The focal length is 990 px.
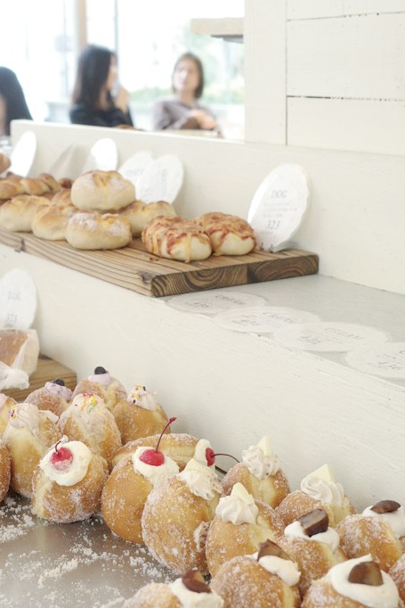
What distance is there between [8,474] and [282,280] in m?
0.62

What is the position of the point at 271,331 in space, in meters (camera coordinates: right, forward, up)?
(0.09, 1.35, -0.04)

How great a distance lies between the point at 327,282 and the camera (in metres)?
1.66

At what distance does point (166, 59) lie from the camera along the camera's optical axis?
7.29 m

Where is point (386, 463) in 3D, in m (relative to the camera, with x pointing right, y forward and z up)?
(0.21, 1.14, -0.18)

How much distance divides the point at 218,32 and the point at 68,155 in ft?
1.84

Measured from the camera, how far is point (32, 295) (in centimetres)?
196

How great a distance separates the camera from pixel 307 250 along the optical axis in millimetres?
1721

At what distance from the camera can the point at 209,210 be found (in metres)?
1.97

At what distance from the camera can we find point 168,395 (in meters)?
1.54

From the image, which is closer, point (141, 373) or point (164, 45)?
point (141, 373)

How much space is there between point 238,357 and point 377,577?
1.64 ft

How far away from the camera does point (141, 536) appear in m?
1.17

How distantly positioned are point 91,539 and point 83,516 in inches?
1.8

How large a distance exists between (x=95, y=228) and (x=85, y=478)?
67 centimetres

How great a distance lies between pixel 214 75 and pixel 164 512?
6489 mm

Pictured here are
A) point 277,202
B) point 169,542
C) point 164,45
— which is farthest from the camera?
point 164,45

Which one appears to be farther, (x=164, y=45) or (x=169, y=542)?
(x=164, y=45)

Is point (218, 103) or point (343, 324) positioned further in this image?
point (218, 103)

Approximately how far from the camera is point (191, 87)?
5936 mm

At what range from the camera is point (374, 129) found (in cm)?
171

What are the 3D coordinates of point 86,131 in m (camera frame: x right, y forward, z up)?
(-0.29, 2.48, 0.44)

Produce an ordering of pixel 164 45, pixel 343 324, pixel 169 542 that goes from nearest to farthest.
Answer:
pixel 169 542
pixel 343 324
pixel 164 45
